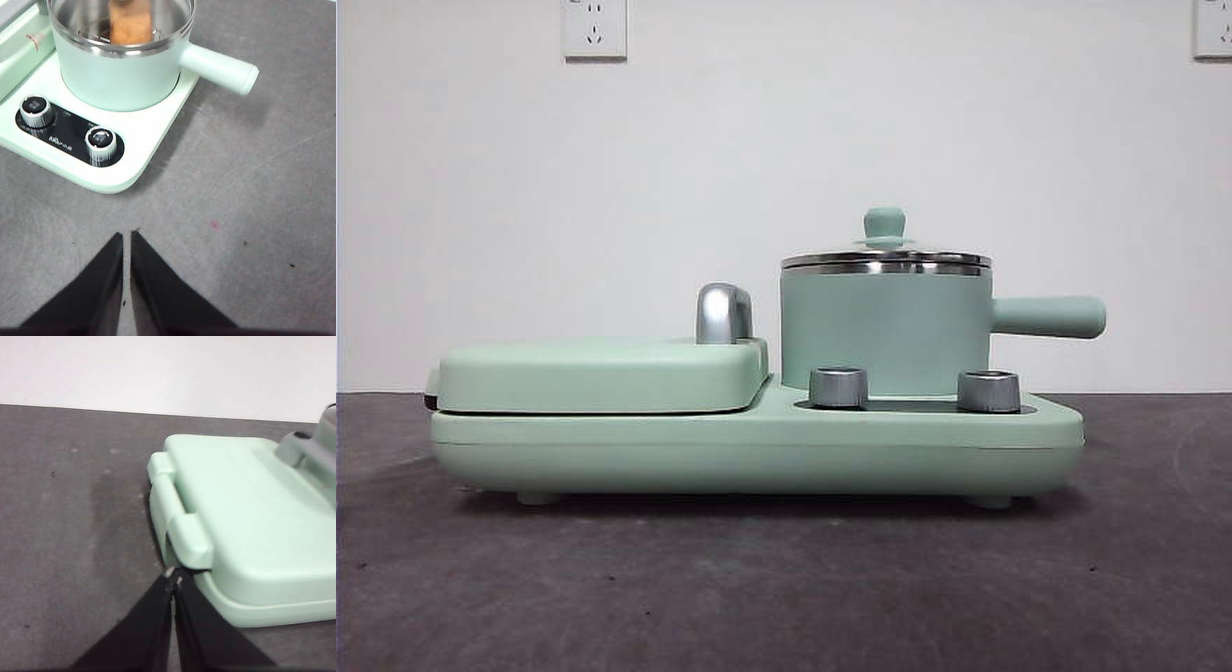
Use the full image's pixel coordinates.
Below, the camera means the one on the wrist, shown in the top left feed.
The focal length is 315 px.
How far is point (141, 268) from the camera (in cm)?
9.2
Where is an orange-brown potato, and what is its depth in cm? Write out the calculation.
Pixel: (130, 24)
Edge pixels: (110, 23), (151, 20)
Apparent size = √((151 − 110)² + (23 − 20)²) = 41 px
Real size ≈ 4.7 cm
Depth = focal length × real size ÷ apparent size = 315 × 4.7 ÷ 41 = 36.1 cm
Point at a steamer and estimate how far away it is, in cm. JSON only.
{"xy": [120, 77], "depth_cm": 32.8}
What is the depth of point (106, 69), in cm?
32.1
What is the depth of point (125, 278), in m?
0.328
